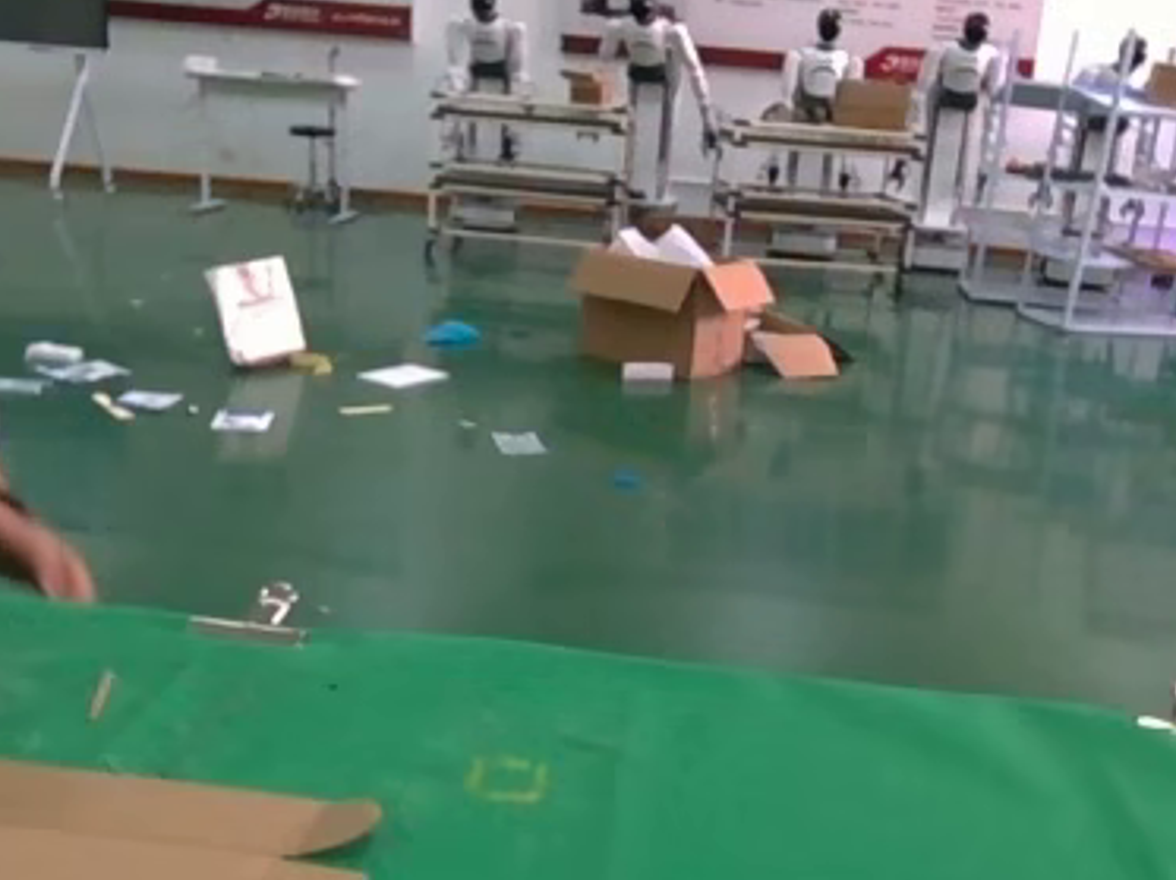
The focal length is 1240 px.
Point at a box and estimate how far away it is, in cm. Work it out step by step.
Location: (647, 310)
Edge pixels: (581, 307), (745, 322)
Size in pixels = √((745 - 581)² + (322 - 307)²) = 165 px
Real size ≈ 58.4 cm
Depth = focal length · real size / size in pixels = 1240 · 58.4 / 165 = 438.9 cm
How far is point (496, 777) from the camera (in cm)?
64.7
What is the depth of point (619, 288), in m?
4.28
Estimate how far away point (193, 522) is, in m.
2.87
